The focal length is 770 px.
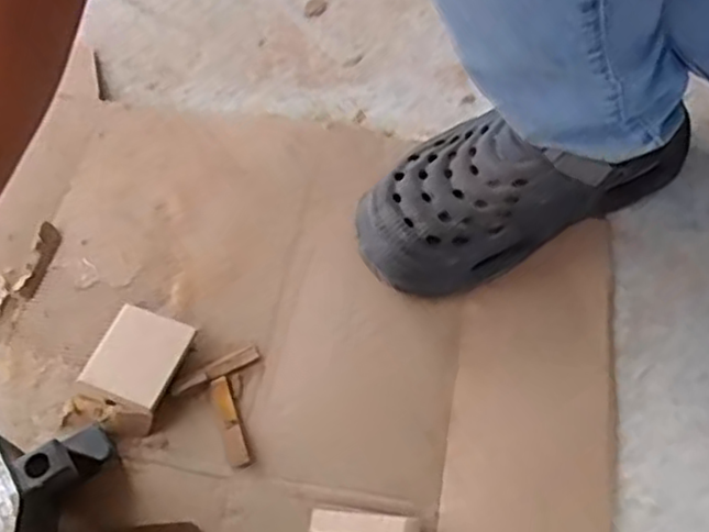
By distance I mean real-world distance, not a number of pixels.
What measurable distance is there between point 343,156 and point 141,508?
1.120 ft

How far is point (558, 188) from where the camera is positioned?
1.885ft

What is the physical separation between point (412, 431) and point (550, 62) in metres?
0.267

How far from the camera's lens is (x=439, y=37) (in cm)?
76.3

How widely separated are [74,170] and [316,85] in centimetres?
24.1

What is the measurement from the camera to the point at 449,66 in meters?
0.744

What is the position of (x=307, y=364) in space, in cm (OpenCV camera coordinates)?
(-3.5, 7.4, 57.4)

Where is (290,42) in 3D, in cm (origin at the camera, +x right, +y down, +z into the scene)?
(-6.5, -22.7, 77.9)

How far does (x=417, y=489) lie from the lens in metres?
0.523

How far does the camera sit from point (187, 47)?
77.9 cm

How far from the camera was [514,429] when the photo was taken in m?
0.544

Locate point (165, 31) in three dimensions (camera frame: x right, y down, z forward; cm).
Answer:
(-19.8, -24.5, 79.8)

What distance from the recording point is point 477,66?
46.8cm

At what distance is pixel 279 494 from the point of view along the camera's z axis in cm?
52.6

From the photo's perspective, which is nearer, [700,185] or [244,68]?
[700,185]

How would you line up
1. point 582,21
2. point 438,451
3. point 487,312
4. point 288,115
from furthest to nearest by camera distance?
point 288,115
point 487,312
point 438,451
point 582,21

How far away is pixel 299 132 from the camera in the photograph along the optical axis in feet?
2.317

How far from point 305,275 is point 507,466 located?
21.1cm

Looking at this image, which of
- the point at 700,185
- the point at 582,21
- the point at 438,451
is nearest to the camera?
the point at 582,21

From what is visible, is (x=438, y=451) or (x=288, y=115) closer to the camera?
(x=438, y=451)

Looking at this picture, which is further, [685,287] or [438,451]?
[685,287]

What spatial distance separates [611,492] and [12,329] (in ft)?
1.504

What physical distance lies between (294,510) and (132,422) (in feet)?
0.435
